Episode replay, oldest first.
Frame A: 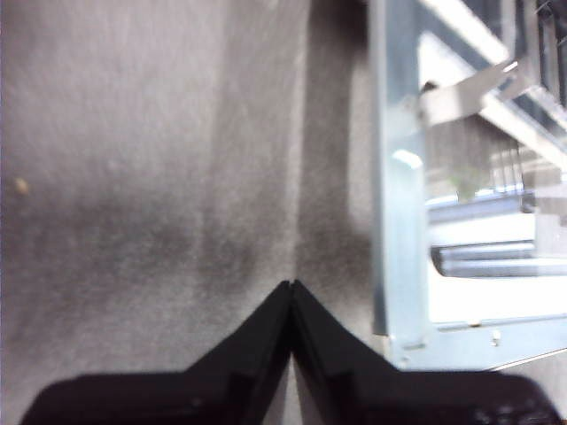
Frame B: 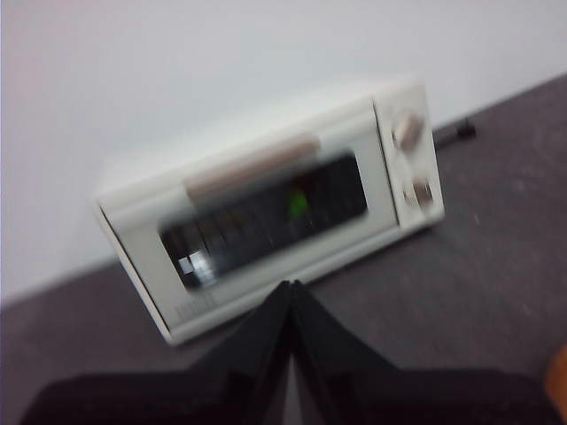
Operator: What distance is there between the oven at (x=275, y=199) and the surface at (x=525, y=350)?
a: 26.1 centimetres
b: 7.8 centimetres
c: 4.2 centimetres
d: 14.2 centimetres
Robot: a
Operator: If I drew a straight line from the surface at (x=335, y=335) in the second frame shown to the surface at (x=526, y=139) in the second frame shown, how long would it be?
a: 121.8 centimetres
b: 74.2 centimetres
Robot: b
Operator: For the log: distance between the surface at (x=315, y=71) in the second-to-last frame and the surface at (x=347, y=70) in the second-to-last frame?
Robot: 2.5 centimetres
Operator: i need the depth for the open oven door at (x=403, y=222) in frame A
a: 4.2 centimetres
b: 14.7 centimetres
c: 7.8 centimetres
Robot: b
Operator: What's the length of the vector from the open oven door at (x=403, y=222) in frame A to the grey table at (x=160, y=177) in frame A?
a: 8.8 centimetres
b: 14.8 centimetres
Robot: a
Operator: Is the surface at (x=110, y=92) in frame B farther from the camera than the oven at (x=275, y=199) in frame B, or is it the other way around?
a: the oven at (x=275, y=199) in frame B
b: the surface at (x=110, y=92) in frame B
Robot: b
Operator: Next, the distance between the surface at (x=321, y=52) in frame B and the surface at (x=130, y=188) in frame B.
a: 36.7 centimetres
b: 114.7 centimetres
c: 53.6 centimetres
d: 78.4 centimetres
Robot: c
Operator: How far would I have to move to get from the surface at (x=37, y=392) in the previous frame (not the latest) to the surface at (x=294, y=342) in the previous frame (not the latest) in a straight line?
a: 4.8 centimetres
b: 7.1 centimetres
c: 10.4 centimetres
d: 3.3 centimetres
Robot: b
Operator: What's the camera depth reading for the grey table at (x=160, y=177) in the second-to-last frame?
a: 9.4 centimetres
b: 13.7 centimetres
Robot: b
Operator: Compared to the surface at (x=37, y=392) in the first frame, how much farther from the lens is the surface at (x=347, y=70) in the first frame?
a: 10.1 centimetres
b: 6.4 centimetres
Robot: a
